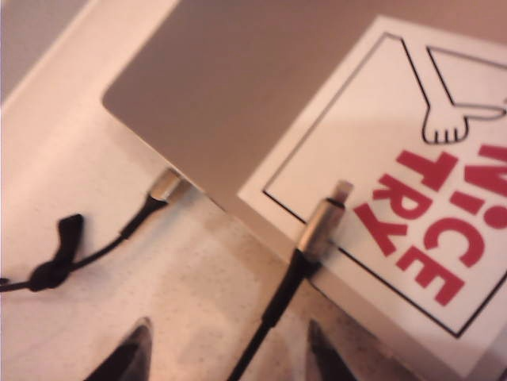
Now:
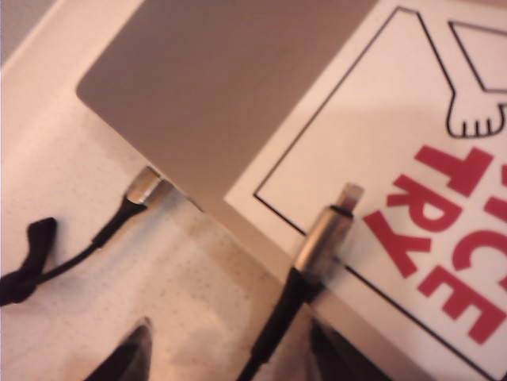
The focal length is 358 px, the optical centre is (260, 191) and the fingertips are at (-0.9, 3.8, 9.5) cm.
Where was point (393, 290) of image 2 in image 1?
[376, 266]
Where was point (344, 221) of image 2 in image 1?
[338, 211]
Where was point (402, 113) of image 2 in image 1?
[386, 123]
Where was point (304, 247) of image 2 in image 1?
[305, 233]
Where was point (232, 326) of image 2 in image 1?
[243, 303]
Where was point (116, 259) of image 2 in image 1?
[140, 250]
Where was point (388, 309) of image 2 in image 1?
[372, 280]
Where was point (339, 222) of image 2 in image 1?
[333, 212]
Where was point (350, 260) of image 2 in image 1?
[342, 243]
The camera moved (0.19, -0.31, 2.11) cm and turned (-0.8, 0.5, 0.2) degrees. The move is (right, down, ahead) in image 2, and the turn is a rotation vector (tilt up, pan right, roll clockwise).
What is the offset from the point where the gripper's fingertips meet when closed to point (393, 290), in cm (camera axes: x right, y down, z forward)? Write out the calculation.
In image 1: (376, 266)
Lens distortion: small
Without the rotation = (376, 266) rotated by (0.8, -0.5, -0.2) degrees = (372, 260)
Shift in y = 260 − 290 = -30 px
Pixels from centre = 260 − 191 = 69 px
Depth = (focal length × move down − pixels from centre × move ahead) ÷ shift = (358 × (-0.31) − 69 × 2.11) ÷ (-30) = (-110.98 − 145.59) ÷ (-30) = -256.57 ÷ (-30) = 8.6 cm
Right of the camera = (x − centre x) × depth ÷ focal length = (393 − 260) × 8.6 ÷ 358 = 3.2 cm
Down from the camera = (y − centre y) × depth ÷ focal length = (290 − 191) × 8.6 ÷ 358 = 2.4 cm
Offset = (right, down, depth) − fingertips = (3.2, 2.4, 8.6) − (-0.9, 3.8, 9.5) = (4.1, -1.4, -0.9) cm
If I closed now, would that point be between the fingertips? no
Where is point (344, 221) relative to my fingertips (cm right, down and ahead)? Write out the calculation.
In image 1: (338, 211)
Lens distortion: small
Without the rotation = (338, 211) rotated by (0.8, -0.5, -0.2) degrees = (335, 206)
Shift in y = 206 − 221 = -15 px
Pixels from centre = 206 − 191 = 15 px
Depth = (focal length × move down − pixels from centre × move ahead) ÷ shift = (358 × (-0.31) − 15 × 2.11) ÷ (-15) = (-110.98 − 31.65) ÷ (-15) = -142.63 ÷ (-15) = 9.5 cm
Right of the camera = (x − centre x) × depth ÷ focal length = (344 − 260) × 9.5 ÷ 358 = 2.2 cm
Down from the camera = (y − centre y) × depth ÷ focal length = (221 − 191) × 9.5 ÷ 358 = 0.8 cm
Offset = (right, down, depth) − fingertips = (2.2, 0.8, 9.5) − (-0.9, 3.8, 9.5) = (3.1, -3.0, 0.0) cm
If I closed now, would that point be between the fingertips? no
